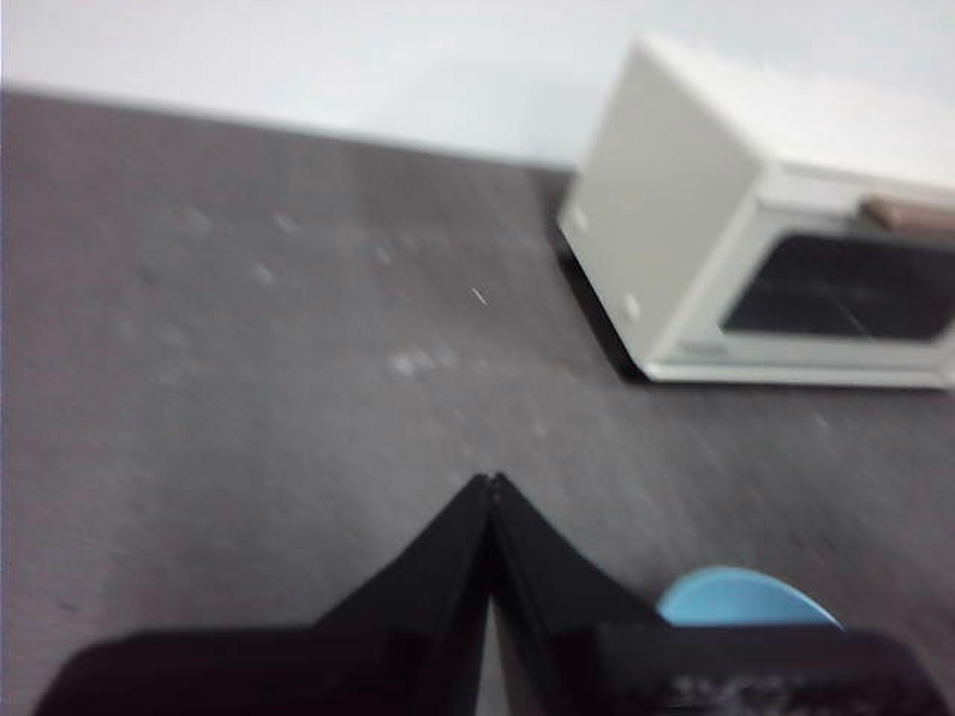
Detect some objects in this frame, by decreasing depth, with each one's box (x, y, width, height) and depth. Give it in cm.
- white toaster oven: [558, 39, 397, 347], 41.0 cm
- blue bowl: [658, 567, 184, 61], 33.7 cm

